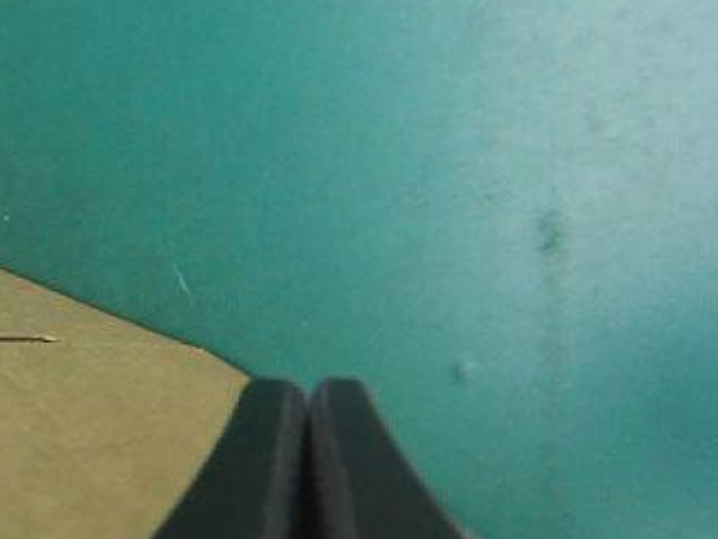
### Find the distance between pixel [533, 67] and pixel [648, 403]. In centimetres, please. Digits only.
7.7

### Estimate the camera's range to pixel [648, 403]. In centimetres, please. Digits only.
24.0

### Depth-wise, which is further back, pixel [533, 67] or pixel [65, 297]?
pixel [65, 297]

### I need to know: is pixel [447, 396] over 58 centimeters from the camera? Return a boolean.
false

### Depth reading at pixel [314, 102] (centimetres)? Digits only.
26.9

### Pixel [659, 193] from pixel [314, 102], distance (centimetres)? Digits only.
8.5

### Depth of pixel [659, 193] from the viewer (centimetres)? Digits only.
23.9

